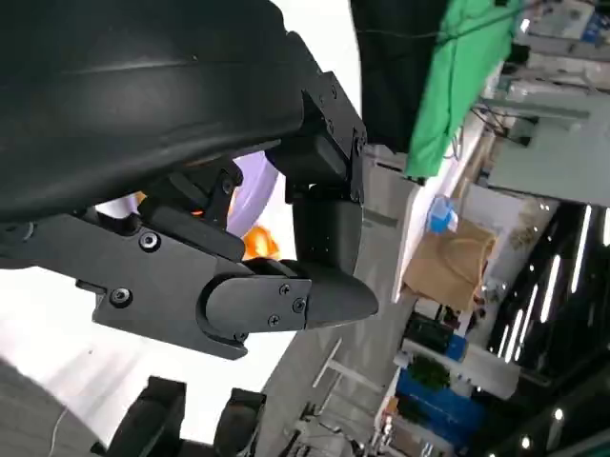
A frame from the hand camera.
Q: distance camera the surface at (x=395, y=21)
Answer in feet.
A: 2.2
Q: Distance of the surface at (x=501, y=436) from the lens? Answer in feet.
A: 16.6
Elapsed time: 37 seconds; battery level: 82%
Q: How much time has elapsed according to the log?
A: The log says 37 seconds have elapsed.
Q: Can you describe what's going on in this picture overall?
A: Black robotic gripper parts fill much of the view over a white tabletop, partly hiding a purple dish and something orange. The view is tilted, and behind the table is a cluttered indoor workspace with a bright green cloth, a brown bag or box, and rows of bright ceiling lights.
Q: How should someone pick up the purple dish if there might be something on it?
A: Keep it level, gripping the rim.
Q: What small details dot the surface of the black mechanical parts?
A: Small round screw heads dot the black parts.
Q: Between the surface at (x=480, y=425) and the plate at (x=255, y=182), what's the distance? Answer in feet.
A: 20.0
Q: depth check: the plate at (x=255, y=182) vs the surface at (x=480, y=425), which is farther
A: surface at (x=480, y=425)
